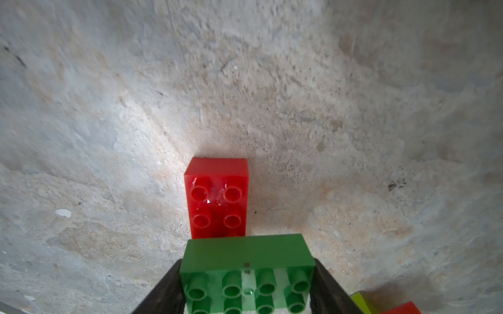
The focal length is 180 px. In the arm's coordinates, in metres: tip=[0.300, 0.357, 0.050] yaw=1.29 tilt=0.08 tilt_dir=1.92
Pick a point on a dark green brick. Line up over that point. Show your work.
Dark green brick: pixel (246, 253)
Going straight down, the gripper lands at: (245, 266)
Gap right in the image ≈ 0.000 m
Gap up in the image ≈ 0.014 m
Image right, in the arm's axes = (cos(yaw), sin(yaw)) = (cos(1.29), sin(1.29)) = (0.277, 0.961)
Image up, in the arm's axes = (-sin(yaw), cos(yaw)) = (-0.961, 0.277)
Move = gap right * image right + gap up * image up = 0.000 * (0.277, 0.961) + 0.014 * (-0.961, 0.277) = (-0.013, 0.004) m
Goal = tip + move = (0.300, 0.357) + (-0.013, 0.004) = (0.287, 0.361) m
Length of the move = sqrt((-0.013)^2 + 0.004^2) = 0.014 m
Lined up already (within 0.02 m)? 0.014 < 0.02, so yes
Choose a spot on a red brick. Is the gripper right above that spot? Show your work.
Red brick: pixel (217, 195)
Going straight down, the gripper lands at: (245, 266)
Gap right in the image ≈ -0.014 m
Gap up in the image ≈ 0.035 m
Image right, in the arm's axes = (cos(yaw), sin(yaw)) = (cos(1.29), sin(1.29)) = (0.277, 0.961)
Image up, in the arm's axes = (-sin(yaw), cos(yaw)) = (-0.961, 0.277)
Move = gap right * image right + gap up * image up = -0.014 * (0.277, 0.961) + 0.035 * (-0.961, 0.277) = (-0.038, -0.004) m
Goal = tip + move = (0.300, 0.357) + (-0.038, -0.004) = (0.262, 0.353) m
Length of the move = sqrt((-0.038)^2 + (-0.004)^2) = 0.038 m
Lined up (within 0.02 m)? 0.038 >= 0.02, so no
